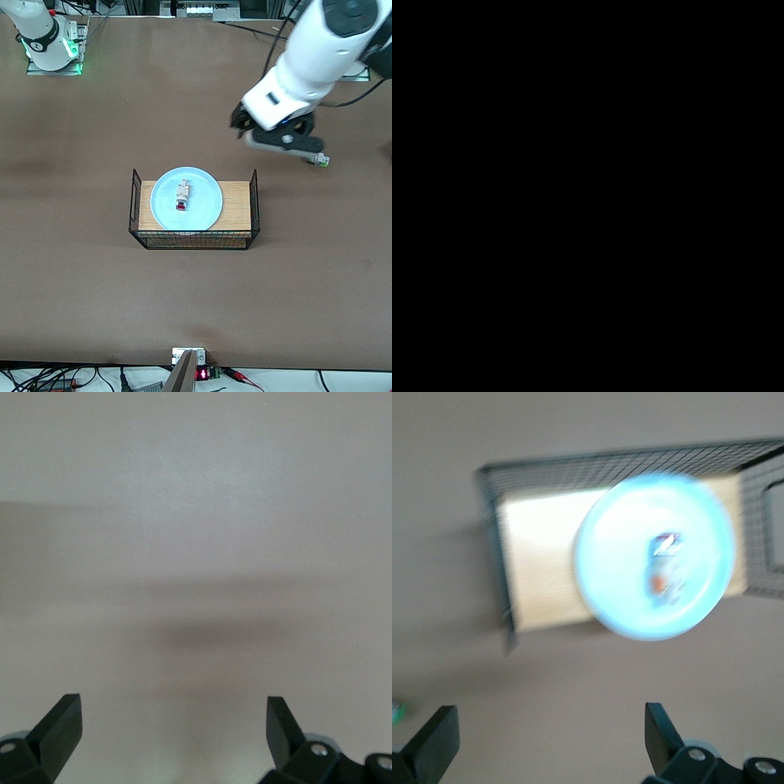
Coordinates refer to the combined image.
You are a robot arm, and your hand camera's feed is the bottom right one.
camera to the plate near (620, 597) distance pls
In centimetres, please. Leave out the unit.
37.6
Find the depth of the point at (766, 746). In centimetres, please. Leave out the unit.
64.0
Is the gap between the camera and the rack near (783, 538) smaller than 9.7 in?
No
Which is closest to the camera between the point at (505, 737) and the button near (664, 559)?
button near (664, 559)
